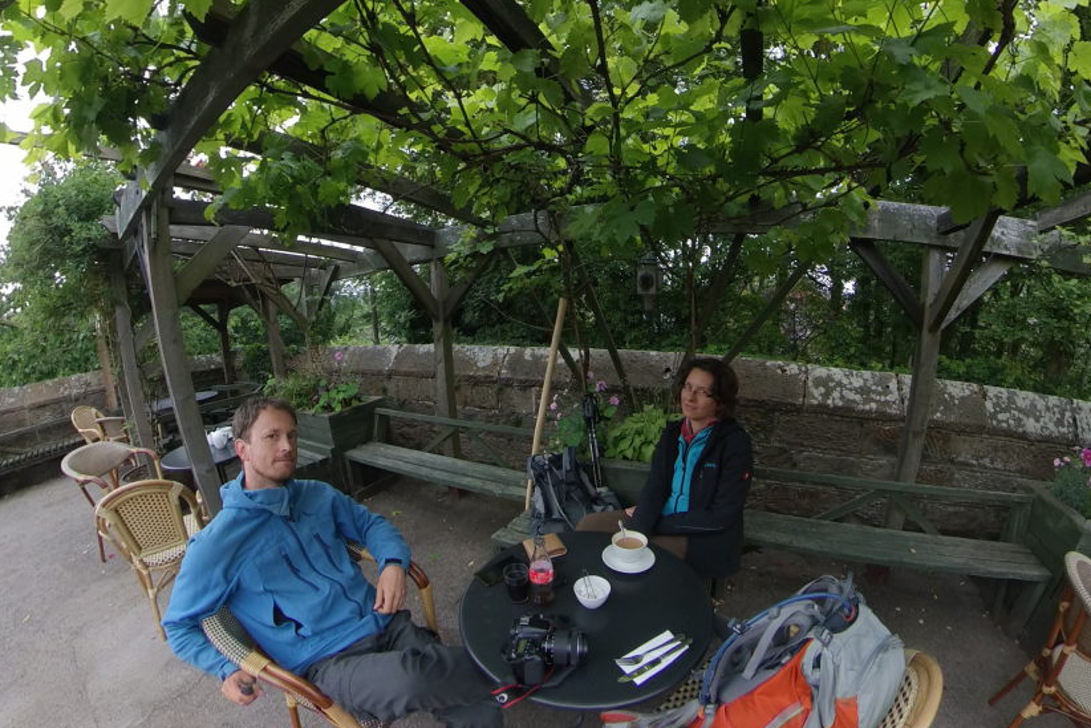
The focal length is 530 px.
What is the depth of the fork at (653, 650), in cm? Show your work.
Edges: (621, 667), (674, 635)
Real span across the view: about 20.0 cm
Apparent span = sqrt((674 - 621)^2 + (667 - 635)^2) = 62 px
Distance from the camera = focal length * real span / apparent span = 530 * 20.0 / 62 = 171.0 cm
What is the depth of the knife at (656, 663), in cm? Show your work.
Edges: (623, 675), (681, 642)
Real span across the view: about 21.2 cm
Apparent span = sqrt((681 - 623)^2 + (675 - 642)^2) = 67 px
Distance from the camera = focal length * real span / apparent span = 530 * 21.2 / 67 = 167.7 cm
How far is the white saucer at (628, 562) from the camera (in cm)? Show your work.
Edges: (601, 558), (655, 560)
Real span across the view: about 21.8 cm
Apparent span = sqrt((655 - 601)^2 + (560 - 558)^2) = 54 px
Distance from the camera = focal length * real span / apparent span = 530 * 21.8 / 54 = 214.0 cm
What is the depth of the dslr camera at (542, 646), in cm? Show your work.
Edges: (507, 651), (588, 651)
Real span across the view: about 25.2 cm
Apparent span = 588 - 507 = 81 px
Distance from the camera = focal length * real span / apparent span = 530 * 25.2 / 81 = 164.9 cm
